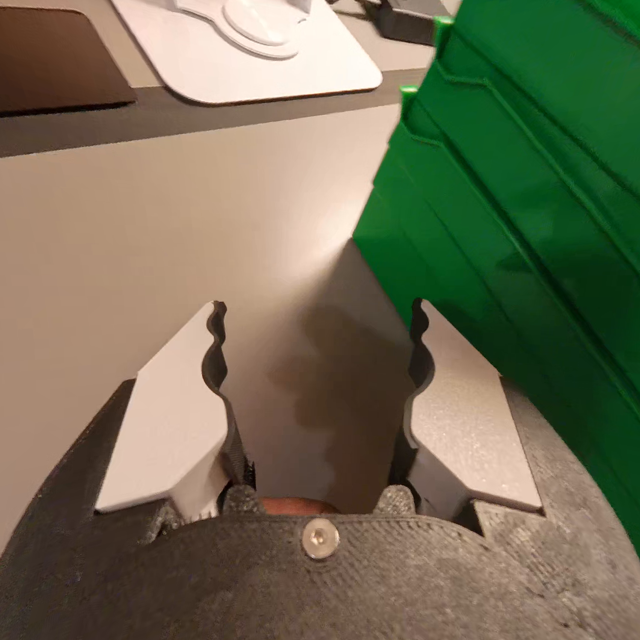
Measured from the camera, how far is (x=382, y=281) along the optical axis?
0.224 meters

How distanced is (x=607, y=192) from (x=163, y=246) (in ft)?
0.693

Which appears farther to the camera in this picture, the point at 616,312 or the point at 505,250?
the point at 505,250

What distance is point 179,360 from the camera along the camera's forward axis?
0.311 ft

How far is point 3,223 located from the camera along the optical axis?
16.6cm

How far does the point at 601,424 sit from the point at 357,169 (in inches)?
9.63

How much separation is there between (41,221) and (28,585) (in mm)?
193

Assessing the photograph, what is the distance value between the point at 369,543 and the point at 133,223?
0.210 m

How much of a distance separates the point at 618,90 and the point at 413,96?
0.080 metres

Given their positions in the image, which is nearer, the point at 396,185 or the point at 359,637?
the point at 359,637

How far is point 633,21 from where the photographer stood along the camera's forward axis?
0.088 metres

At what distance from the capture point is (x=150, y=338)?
16.5cm

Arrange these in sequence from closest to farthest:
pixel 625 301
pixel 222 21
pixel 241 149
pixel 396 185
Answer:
pixel 625 301 < pixel 396 185 < pixel 241 149 < pixel 222 21

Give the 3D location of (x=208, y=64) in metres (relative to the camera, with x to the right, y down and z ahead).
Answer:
(-0.092, -0.209, 0.261)

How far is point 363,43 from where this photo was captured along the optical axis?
0.362 metres

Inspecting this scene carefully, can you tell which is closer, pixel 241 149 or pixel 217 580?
pixel 217 580

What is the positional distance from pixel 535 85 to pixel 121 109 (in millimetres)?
250

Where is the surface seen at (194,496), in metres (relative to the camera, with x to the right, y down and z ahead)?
(-0.027, 0.038, 0.063)

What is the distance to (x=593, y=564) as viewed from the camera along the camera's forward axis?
49 millimetres

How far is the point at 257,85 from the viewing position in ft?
0.884

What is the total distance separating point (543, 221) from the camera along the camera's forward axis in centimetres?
12.3

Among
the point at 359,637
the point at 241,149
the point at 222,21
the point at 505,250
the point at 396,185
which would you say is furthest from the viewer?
the point at 222,21

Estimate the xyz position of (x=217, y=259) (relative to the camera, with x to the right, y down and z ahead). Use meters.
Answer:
(-0.066, -0.038, 0.197)
